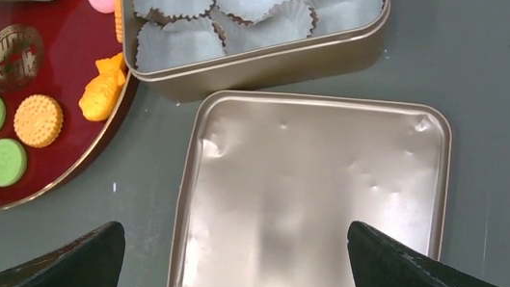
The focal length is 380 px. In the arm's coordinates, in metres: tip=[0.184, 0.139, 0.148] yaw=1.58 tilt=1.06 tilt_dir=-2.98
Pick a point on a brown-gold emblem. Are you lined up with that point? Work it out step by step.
Brown-gold emblem: pixel (14, 55)
Going straight down, the gripper lands at: (287, 236)
Error right in the image ≈ -0.260 m
Error up in the image ≈ 0.175 m
Image right, in the arm's axes = (cos(yaw), sin(yaw)) = (cos(1.58), sin(1.58)) = (-0.009, 1.000)
Image up, in the arm's axes = (-sin(yaw), cos(yaw)) = (-1.000, -0.009)
Move = error right * image right + error up * image up = -0.260 * (-0.009, 1.000) + 0.175 * (-1.000, -0.009) = (-0.173, -0.262) m
New position = tip + move = (0.184, 0.139) + (-0.173, -0.262) = (0.011, -0.123) m
Length of the move = sqrt((-0.173)^2 + (-0.262)^2) = 0.314 m
Lined up (within 0.02 m)? 0.314 >= 0.02, so no
